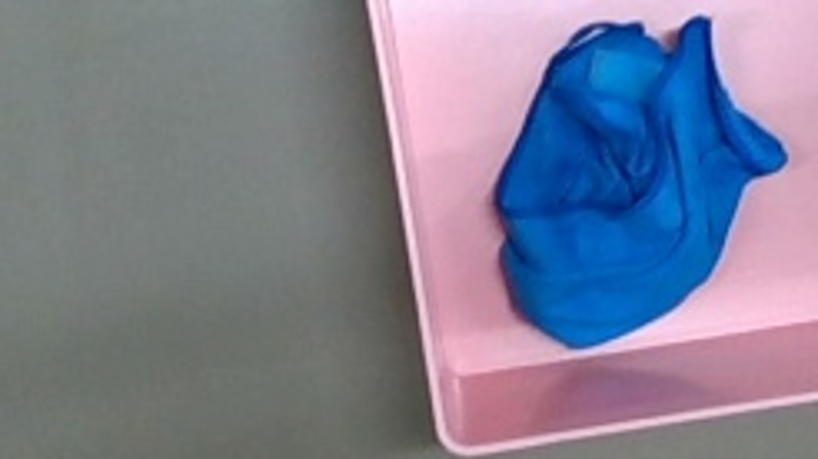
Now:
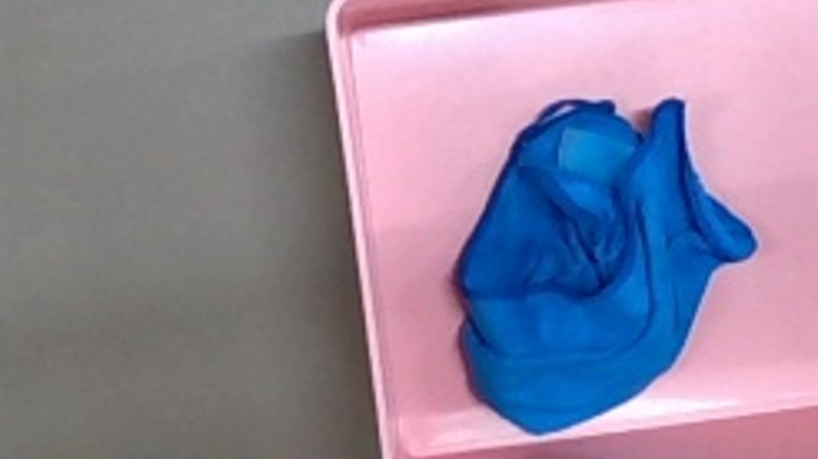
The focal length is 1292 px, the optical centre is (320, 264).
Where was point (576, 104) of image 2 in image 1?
[606, 27]
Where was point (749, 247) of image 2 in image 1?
[780, 160]
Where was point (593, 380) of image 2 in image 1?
[631, 293]
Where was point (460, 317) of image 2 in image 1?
[500, 238]
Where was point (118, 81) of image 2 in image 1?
[164, 22]
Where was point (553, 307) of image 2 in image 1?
[589, 224]
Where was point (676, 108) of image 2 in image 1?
[703, 25]
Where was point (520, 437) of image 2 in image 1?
[563, 353]
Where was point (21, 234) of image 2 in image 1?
[78, 173]
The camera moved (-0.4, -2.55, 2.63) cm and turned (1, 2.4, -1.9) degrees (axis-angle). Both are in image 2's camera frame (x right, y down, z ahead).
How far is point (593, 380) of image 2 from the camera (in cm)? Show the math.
Match in image 1: (631, 293)
Lens distortion: small
With the camera's turn undone = (631, 293) rotated by (-1, -2.4, 1.9) degrees = (573, 325)
Shift in y = 325 - 380 = -55 px
Pixels from centre = 325 - 264 = 61 px
Depth = (focal length × move down - pixels from centre × move ahead) / shift = (1292 × (-2.55) - 61 × 2.63) / (-55) = (-3294.6 - 160.43) / (-55) = -3455.03 / (-55) = 62.8 cm
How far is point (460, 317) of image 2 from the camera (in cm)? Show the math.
Match in image 1: (500, 238)
Lens distortion: small
With the camera's turn undone = (500, 238) rotated by (-1, -2.4, 1.9) degrees = (445, 266)
Shift in y = 266 - 317 = -51 px
Pixels from centre = 266 - 264 = 2 px
Depth = (focal length × move down - pixels from centre × move ahead) / shift = (1292 × (-2.55) - 2 × 2.63) / (-51) = (-3294.6 - 5.26) / (-51) = -3299.86 / (-51) = 64.7 cm
